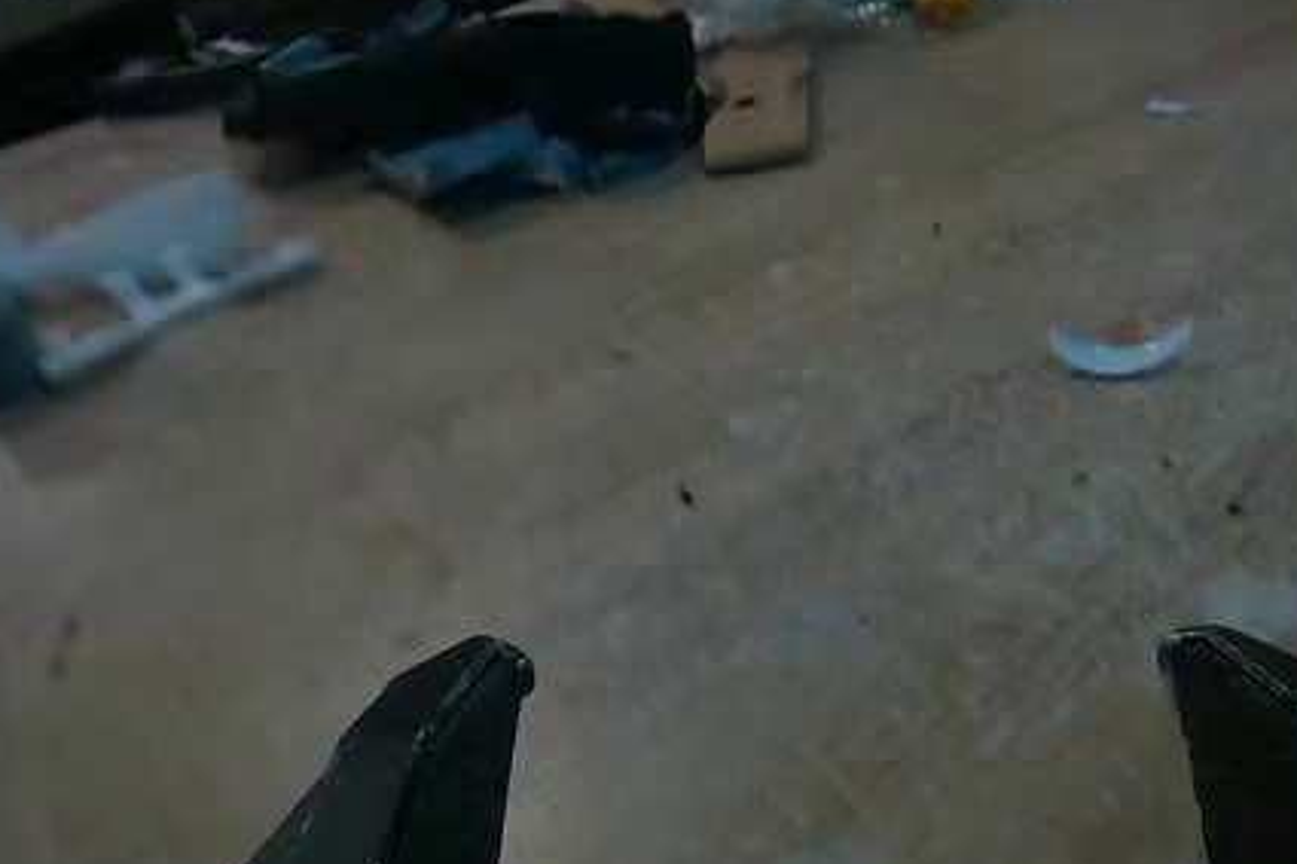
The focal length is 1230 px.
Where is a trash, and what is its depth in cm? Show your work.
Pixel: (1130, 349)
Edges: (1054, 354), (1185, 346)
Size in the image = √((1185 - 1054)² + (354 - 346)²) = 131 px
Physical size ≈ 3.6 cm
Depth = focal length · physical size / size in the image = 1230 · 3.6 / 131 = 33.8 cm
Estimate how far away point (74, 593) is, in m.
0.336
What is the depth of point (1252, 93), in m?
0.462
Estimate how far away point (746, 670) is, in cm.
27.0
